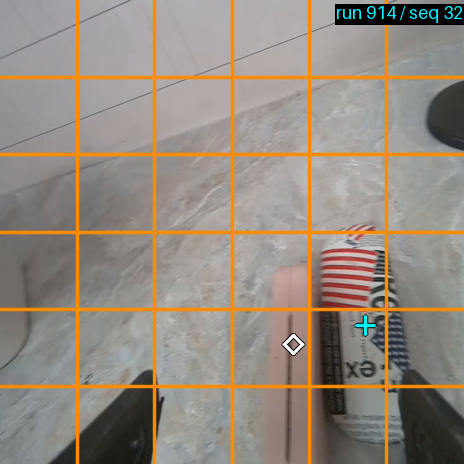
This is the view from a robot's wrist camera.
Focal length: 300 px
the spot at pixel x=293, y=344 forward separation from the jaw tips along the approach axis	7.9cm
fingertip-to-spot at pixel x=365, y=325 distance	14.8cm
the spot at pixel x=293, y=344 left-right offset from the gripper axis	1.1cm to the right
